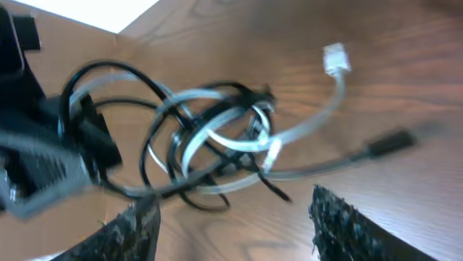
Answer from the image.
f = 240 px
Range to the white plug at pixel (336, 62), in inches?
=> The white plug at pixel (336, 62) sits about 11.7 inches away.
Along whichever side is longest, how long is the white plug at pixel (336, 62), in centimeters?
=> Somewhere around 3.9 centimeters.
